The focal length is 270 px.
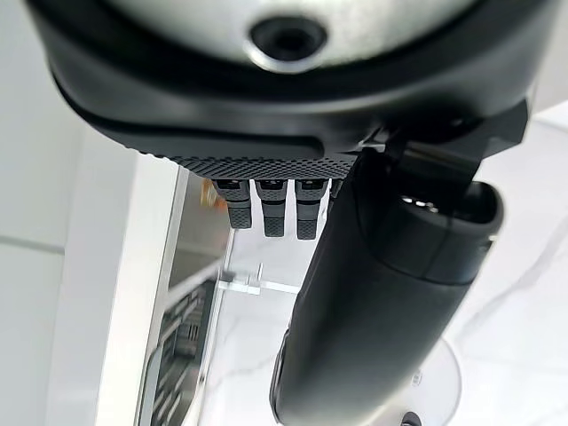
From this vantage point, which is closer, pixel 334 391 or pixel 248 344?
pixel 334 391

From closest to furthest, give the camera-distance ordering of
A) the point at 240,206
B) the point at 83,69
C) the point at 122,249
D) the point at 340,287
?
the point at 83,69 < the point at 340,287 < the point at 240,206 < the point at 122,249

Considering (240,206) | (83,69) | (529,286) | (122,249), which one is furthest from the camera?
(529,286)

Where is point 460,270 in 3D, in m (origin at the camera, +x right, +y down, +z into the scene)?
(0.038, 0.011, 0.062)

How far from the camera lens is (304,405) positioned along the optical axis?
8.7 cm

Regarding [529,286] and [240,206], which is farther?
[529,286]

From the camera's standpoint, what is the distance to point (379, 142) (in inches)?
2.47

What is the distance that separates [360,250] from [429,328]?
1.09 inches

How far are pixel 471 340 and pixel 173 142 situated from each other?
2.920ft

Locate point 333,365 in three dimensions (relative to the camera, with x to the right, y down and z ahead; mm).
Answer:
(11, 42, 80)

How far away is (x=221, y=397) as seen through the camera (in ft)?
2.72

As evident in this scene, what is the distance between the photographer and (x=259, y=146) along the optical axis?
66 mm

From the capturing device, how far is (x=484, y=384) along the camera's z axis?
0.73 metres

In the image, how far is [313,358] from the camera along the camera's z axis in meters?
0.08

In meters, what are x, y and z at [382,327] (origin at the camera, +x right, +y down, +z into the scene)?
(0.023, 0.028, 0.071)

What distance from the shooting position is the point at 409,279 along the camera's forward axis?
6.4 centimetres

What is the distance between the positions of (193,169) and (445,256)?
0.250ft

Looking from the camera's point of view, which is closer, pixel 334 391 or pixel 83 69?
pixel 83 69

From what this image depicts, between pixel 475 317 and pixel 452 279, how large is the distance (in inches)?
32.70

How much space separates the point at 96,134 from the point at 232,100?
23.6cm

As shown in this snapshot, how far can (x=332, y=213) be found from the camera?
7.6 centimetres

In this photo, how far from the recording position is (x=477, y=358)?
724mm

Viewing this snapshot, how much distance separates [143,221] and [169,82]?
216 mm
